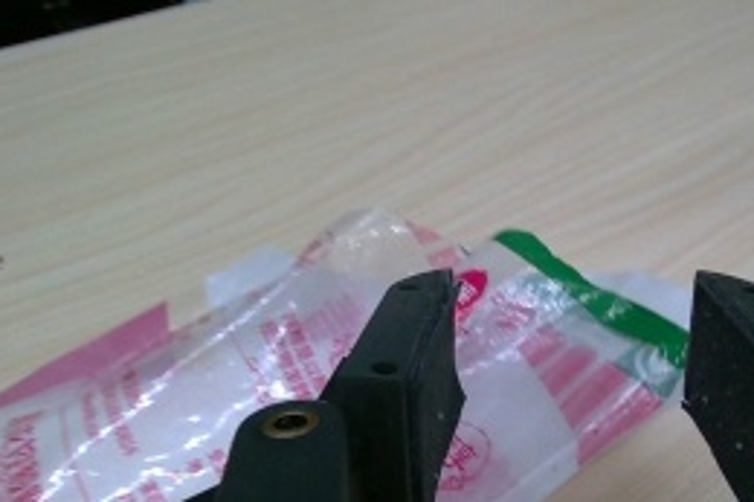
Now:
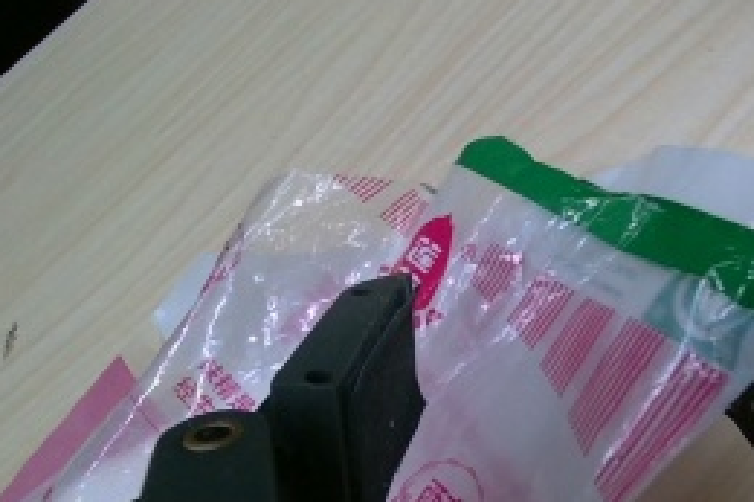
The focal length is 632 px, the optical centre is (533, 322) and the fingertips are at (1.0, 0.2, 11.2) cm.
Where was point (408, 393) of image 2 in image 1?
[452, 388]
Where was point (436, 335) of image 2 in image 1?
[463, 345]
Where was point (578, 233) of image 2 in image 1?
[576, 306]
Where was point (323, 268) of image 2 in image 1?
[383, 280]
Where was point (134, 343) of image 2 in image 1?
[139, 304]
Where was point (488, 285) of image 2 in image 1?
[506, 322]
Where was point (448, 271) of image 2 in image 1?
[478, 306]
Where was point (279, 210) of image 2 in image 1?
[364, 230]
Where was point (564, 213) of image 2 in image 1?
[568, 291]
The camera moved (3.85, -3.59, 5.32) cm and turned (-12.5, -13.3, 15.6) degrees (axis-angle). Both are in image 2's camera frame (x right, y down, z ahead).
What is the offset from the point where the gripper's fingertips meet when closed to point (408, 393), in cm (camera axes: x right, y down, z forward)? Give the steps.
In image 1: (452, 388)
Lens distortion: small
Corrected for the turn = (452, 388) rotated by (12.5, 13.3, -15.6) degrees = (600, 250)
Shift in x = 600 - 408 = 192 px
Pixels from centre = 600 - 533 = 67 px
Depth = (focal length * move right - pixels from centre * move ahead) / shift = (632 * 3.85 - 67 * 5.32) / 192 = (2433.2 - 356.44) / 192 = 2076.76 / 192 = 10.8 cm
Right of the camera = (x - centre x) * depth / focal length = (408 - 533) * 10.8 / 632 = -2.1 cm
Down from the camera = (y - centre y) * depth / focal length = (393 - 322) * 10.8 / 632 = 1.2 cm
From the fingertips = (right, down, depth) - fingertips = (-2.1, 1.2, 10.8) - (1.0, 0.2, 11.2) = (-3.1, 1.0, -0.4) cm
Would closing now pinch that exact spot? maybe
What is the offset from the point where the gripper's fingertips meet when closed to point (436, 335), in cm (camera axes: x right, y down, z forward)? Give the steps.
In image 1: (463, 345)
Lens distortion: small
Corrected for the turn = (463, 345) rotated by (12.5, 13.3, -15.6) degrees = (599, 205)
Shift in x = 599 - 436 = 163 px
Pixels from centre = 599 - 533 = 66 px
Depth = (focal length * move right - pixels from centre * move ahead) / shift = (632 * 3.85 - 66 * 5.32) / 163 = (2433.2 - 351.12) / 163 = 2082.08 / 163 = 12.8 cm
Right of the camera = (x - centre x) * depth / focal length = (436 - 533) * 12.8 / 632 = -2.0 cm
Down from the camera = (y - centre y) * depth / focal length = (335 - 322) * 12.8 / 632 = 0.3 cm
From the fingertips = (right, down, depth) - fingertips = (-2.0, 0.3, 12.8) - (1.0, 0.2, 11.2) = (-3.0, 0.1, 1.6) cm
Would closing now pinch that exact spot? no
